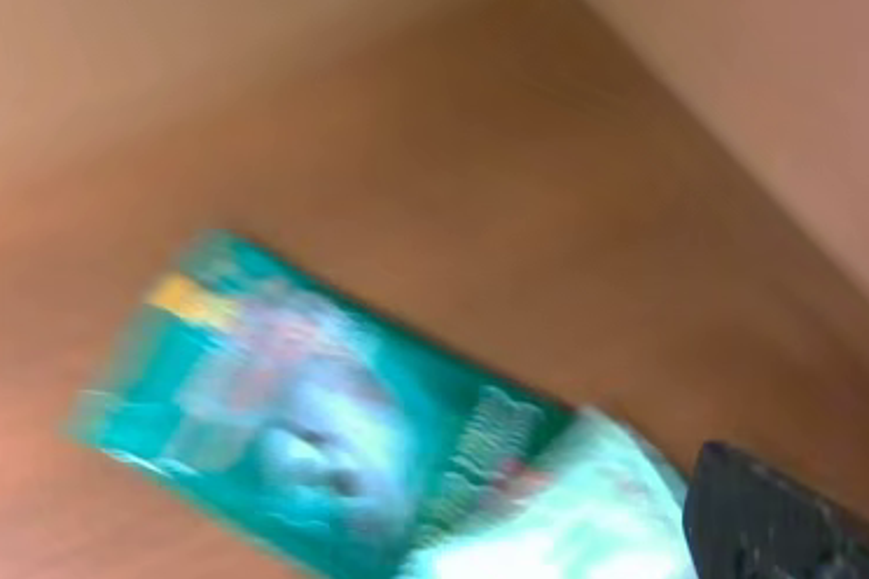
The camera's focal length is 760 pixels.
From this camera angle, which side of the pale green plastic packet at <575, 552> should you avoid searching to find the green pouch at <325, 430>: right or left? Answer: Right
To give the green pouch more sideways clearance from the pale green plastic packet at <575, 552>, which way should the green pouch be slid in the image, right or left? Answer: Left
If you pan a magnifier downward starting at the photo's top edge, which of the pale green plastic packet at <575, 552> or the green pouch does it pass over first? Answer: The green pouch
